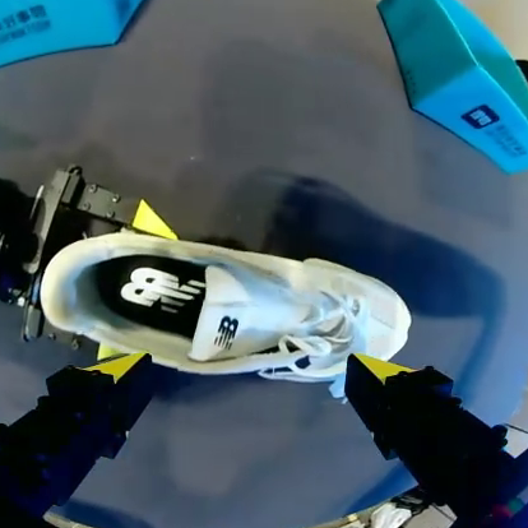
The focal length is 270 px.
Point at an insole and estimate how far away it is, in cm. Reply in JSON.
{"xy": [154, 292], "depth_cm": 18.4}
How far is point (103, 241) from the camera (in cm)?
12.3
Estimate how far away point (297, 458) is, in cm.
24.4
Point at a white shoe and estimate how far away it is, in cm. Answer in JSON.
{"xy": [212, 309], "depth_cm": 13.0}
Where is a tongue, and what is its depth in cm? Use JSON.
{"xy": [249, 311], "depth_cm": 14.0}
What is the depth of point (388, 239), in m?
0.276
